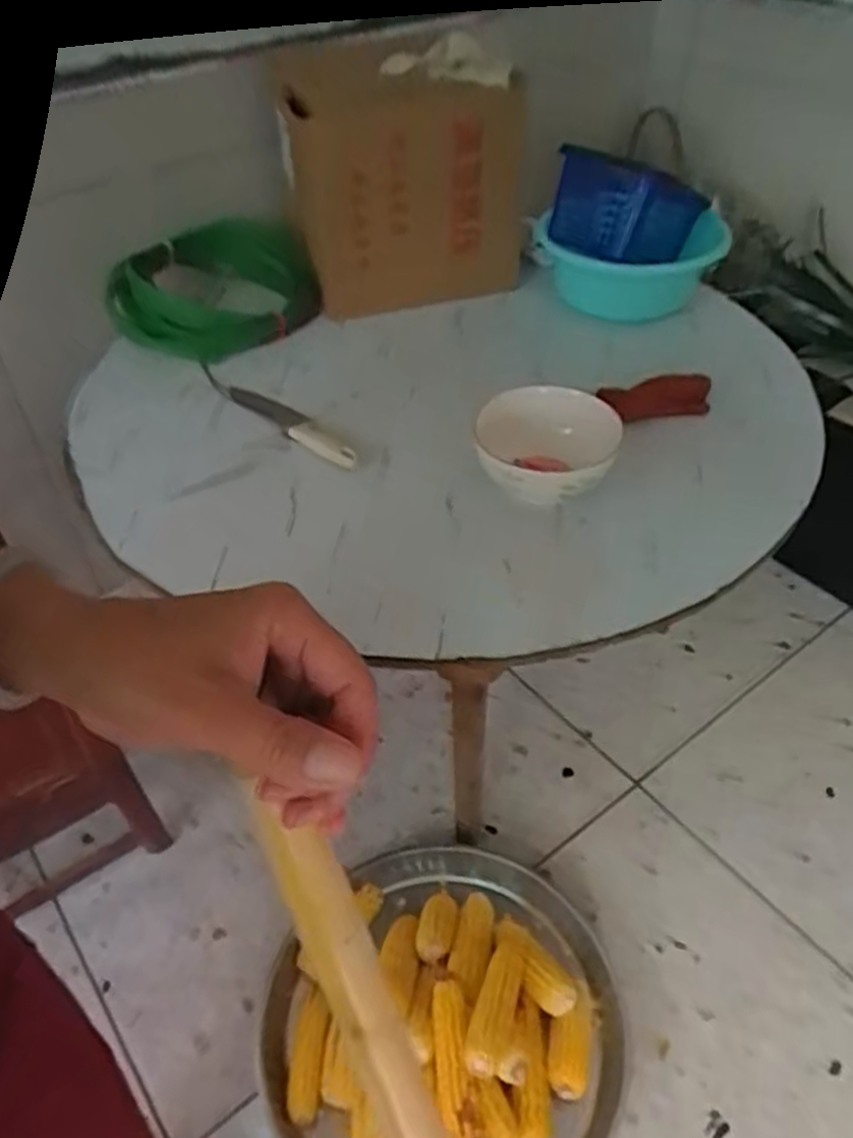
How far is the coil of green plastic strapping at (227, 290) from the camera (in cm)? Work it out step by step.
Edge pixels: (115, 326), (308, 255)
True size parallel to the image plane ≈ 35.3 cm
Apparent size = √((308 - 115)² + (326 - 255)²) = 206 px
Focal length ≈ 810 px
Depth = focal length × true size / apparent size = 810 × 35.3 / 206 = 138.8 cm
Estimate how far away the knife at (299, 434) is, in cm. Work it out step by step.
Edge pixels: (229, 387), (356, 463)
True size parallel to the image plane ≈ 21.4 cm
Apparent size = √((356 - 229)² + (463 - 387)²) = 148 px
Depth = focal length × true size / apparent size = 810 × 21.4 / 148 = 117.1 cm
